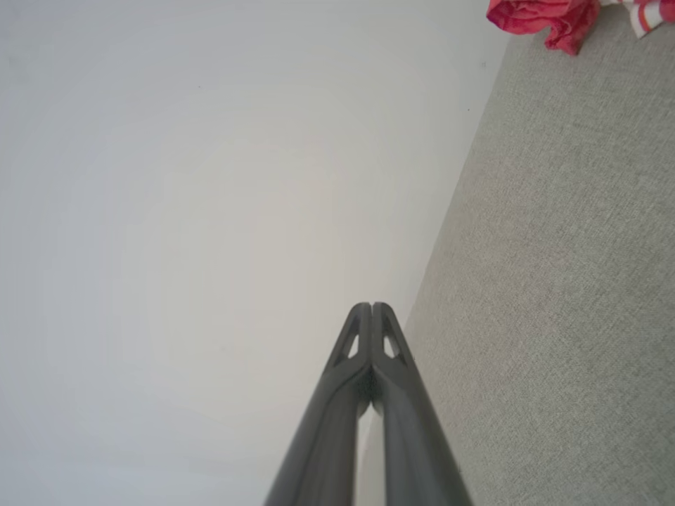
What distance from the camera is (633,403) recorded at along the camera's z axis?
0.13 m

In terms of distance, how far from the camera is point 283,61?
18.77 inches

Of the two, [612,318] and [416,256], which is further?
[416,256]

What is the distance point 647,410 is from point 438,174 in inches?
19.21

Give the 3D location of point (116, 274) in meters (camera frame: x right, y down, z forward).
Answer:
(-0.375, 0.037, 0.626)

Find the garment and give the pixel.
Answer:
(553, 17)

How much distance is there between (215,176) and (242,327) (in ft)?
0.99

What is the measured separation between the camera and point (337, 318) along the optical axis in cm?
70.2

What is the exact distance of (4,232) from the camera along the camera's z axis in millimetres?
577

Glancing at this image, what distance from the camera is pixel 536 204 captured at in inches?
8.39

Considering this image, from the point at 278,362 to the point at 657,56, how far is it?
0.74 metres

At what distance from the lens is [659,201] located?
132 mm

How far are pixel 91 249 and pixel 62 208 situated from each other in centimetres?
7.6

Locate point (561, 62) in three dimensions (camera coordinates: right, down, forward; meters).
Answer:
(0.147, -0.125, 0.213)

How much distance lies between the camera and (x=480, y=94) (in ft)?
1.68

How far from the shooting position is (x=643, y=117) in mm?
144

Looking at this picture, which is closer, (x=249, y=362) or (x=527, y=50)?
(x=527, y=50)

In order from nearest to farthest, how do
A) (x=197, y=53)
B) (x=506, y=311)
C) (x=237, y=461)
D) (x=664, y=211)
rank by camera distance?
(x=664, y=211)
(x=506, y=311)
(x=197, y=53)
(x=237, y=461)
